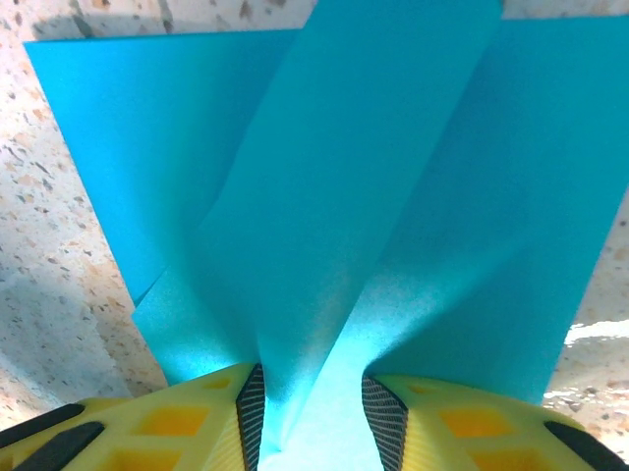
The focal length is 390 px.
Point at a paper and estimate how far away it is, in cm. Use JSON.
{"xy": [423, 190], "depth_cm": 6.0}
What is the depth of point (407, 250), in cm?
6.7
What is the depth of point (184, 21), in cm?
5.7
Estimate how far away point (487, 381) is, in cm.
7.7
